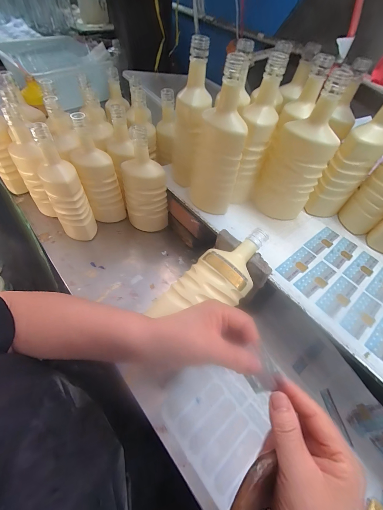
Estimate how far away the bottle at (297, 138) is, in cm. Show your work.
Edges: (349, 69), (264, 215)
Actual span ≈ 32.1 cm
Span in pixels = sqrt((349 - 264)^2 + (215 - 69)^2) = 169 px
Focal length ≈ 220 px
Distance from the camera = focal length * actual span / span in pixels = 220 * 32.1 / 169 = 41.8 cm
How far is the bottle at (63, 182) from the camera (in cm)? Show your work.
Edges: (35, 123), (87, 240)
Actual span ≈ 27.7 cm
Span in pixels = sqrt((87 - 35)^2 + (240 - 123)^2) = 128 px
Distance from the camera = focal length * actual span / span in pixels = 220 * 27.7 / 128 = 47.6 cm
